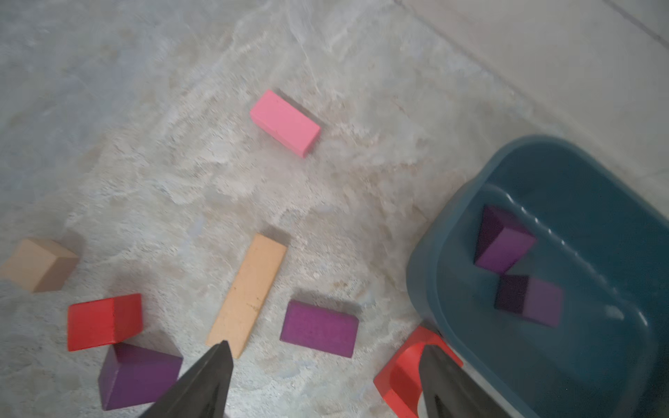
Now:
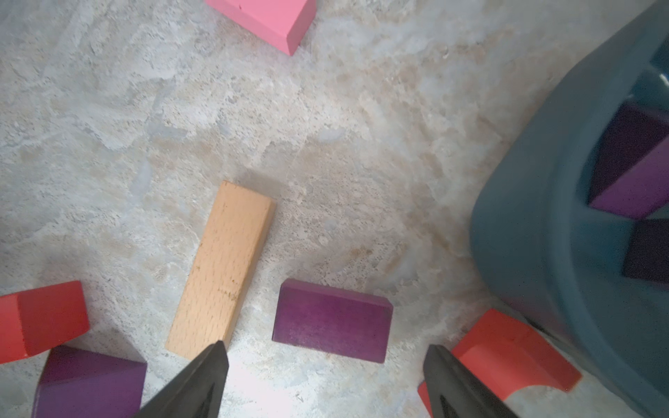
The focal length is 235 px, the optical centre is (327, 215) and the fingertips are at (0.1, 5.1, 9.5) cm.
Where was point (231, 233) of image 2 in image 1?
[259, 267]
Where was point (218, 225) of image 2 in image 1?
[250, 260]
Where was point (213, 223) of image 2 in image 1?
[247, 259]
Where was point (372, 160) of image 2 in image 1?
[349, 226]
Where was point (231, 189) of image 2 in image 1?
[261, 238]
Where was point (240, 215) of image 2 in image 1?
[265, 255]
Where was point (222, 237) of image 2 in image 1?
[253, 269]
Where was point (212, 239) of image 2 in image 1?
[246, 269]
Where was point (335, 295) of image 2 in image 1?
[322, 312]
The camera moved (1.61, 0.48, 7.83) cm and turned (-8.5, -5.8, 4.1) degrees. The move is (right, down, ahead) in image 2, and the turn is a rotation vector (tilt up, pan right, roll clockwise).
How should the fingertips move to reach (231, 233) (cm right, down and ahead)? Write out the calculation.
Match in image 1: (259, 267)
Lens distortion: small
Corrected for the turn = (259, 267) rotated by (8.5, 5.8, -4.1) degrees = (288, 234)
Shift in x = 288 - 231 = 57 px
Pixels from centre = 288 - 327 = -39 px
Depth = (focal length · move right - pixels from centre · move ahead) / shift = (235 · 1.61 - (-39) · 7.83) / 57 = (378.35 - (-305.37)) / 57 = 683.72 / 57 = 12.0 cm
Right of the camera = (x - centre x) · depth / focal length = (231 - 327) · 12.0 / 235 = -4.9 cm
Down from the camera = (y - centre y) · depth / focal length = (233 - 215) · 12.0 / 235 = 0.9 cm
From the fingertips = (right, down, depth) - fingertips = (-4.9, 0.9, 12.0) - (0.1, 5.1, 9.5) = (-5.0, -4.2, 2.5) cm
Between the fingers? no
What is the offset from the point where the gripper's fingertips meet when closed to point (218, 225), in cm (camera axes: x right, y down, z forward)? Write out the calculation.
Match in image 1: (250, 260)
Lens distortion: small
Corrected for the turn = (250, 260) rotated by (8.5, 5.8, -4.1) degrees = (279, 228)
Shift in x = 279 - 218 = 61 px
Pixels from centre = 279 - 327 = -48 px
Depth = (focal length · move right - pixels from centre · move ahead) / shift = (235 · 1.61 - (-48) · 7.83) / 61 = (378.35 - (-375.84)) / 61 = 754.19 / 61 = 12.4 cm
Right of the camera = (x - centre x) · depth / focal length = (218 - 327) · 12.4 / 235 = -5.8 cm
Down from the camera = (y - centre y) · depth / focal length = (225 - 215) · 12.4 / 235 = 0.5 cm
From the fingertips = (right, down, depth) - fingertips = (-5.8, 0.5, 12.4) - (0.1, 5.1, 9.5) = (-5.9, -4.6, 2.9) cm
Between the fingers? no
